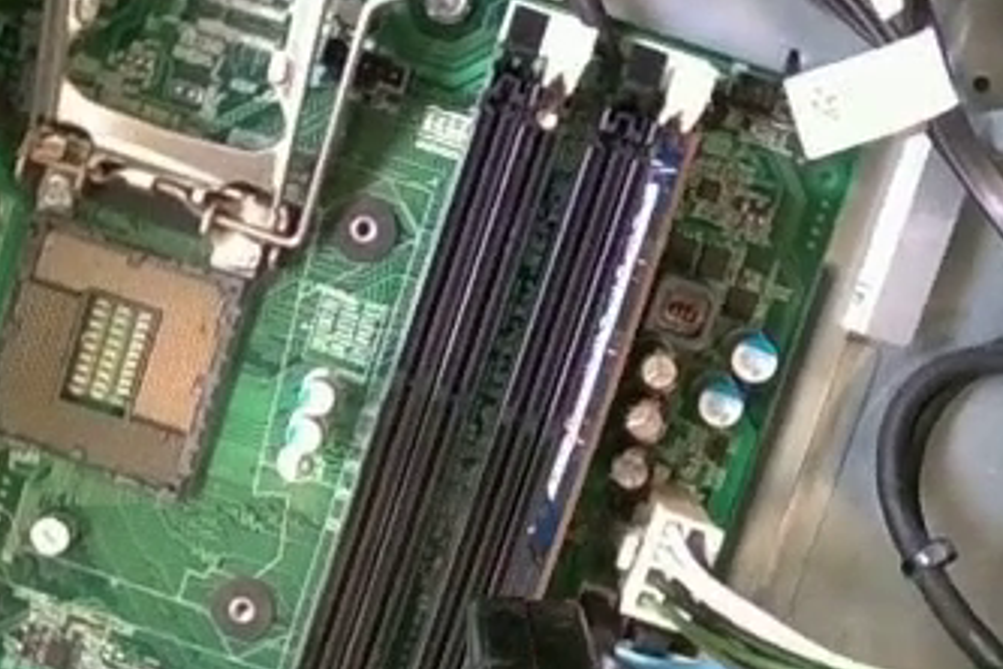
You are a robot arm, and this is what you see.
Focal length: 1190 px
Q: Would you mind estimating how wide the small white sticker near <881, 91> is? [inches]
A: 0.5
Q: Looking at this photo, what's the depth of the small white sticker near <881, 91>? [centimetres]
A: 18.1
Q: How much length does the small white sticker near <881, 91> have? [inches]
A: 1.0
